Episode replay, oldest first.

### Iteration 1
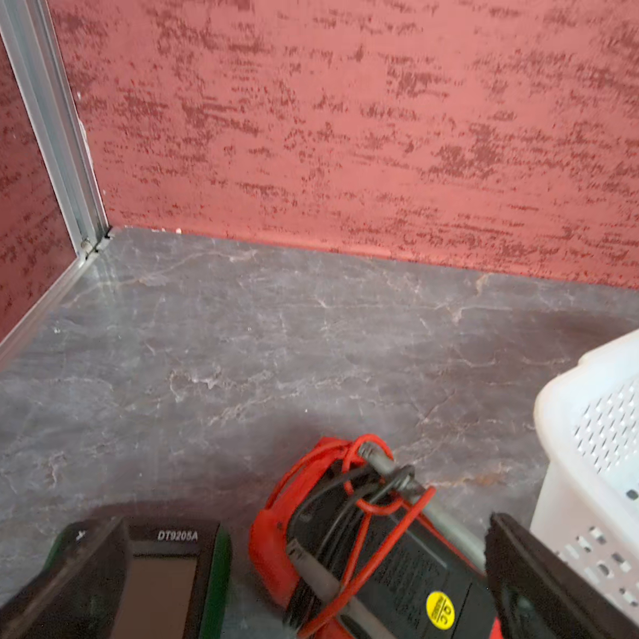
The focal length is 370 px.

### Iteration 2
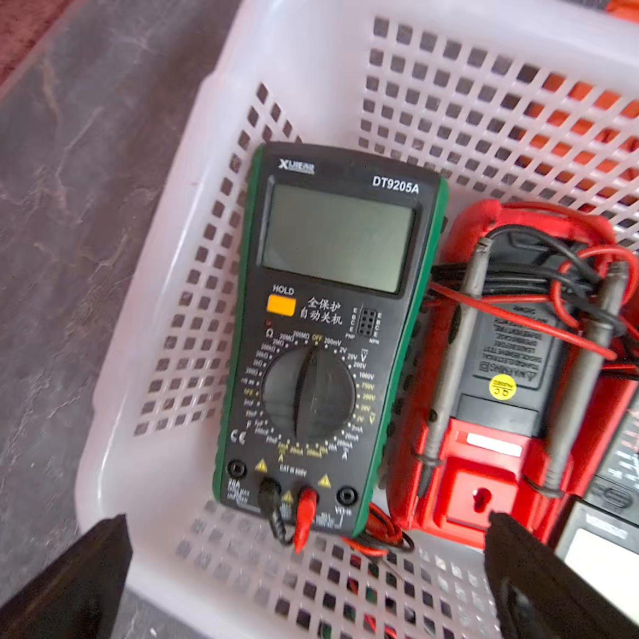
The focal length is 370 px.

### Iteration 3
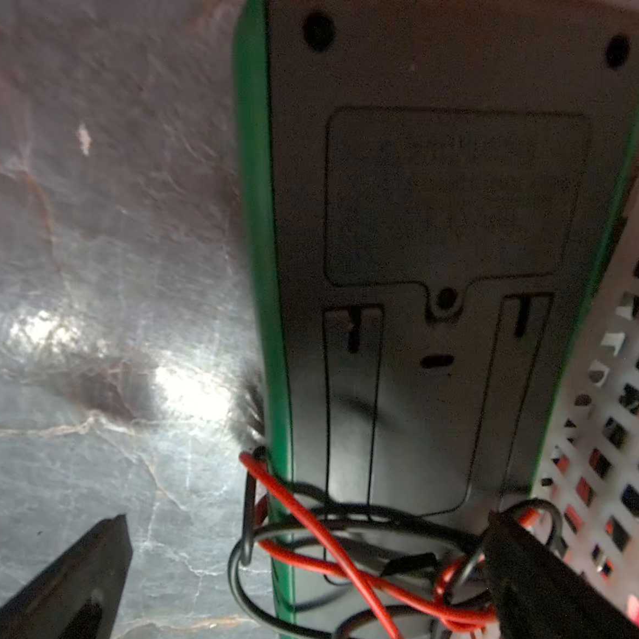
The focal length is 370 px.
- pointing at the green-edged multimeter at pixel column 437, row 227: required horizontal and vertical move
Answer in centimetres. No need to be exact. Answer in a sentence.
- The alignment correction needed for the green-edged multimeter at pixel column 437, row 227 in the gripper's frame is 3 centimeters right and 7 centimeters up.
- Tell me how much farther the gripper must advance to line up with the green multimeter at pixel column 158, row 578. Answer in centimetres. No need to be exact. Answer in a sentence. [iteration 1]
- Along where the gripper points, the separation between its tips and the green multimeter at pixel column 158, row 578 is 4 centimeters.
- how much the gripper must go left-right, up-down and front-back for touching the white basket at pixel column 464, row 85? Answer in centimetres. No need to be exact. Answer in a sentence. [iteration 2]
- Relative to the jaws and in their own frame, the white basket at pixel column 464, row 85 is 7 centimeters right, 10 centimeters up and 13 centimeters forward.
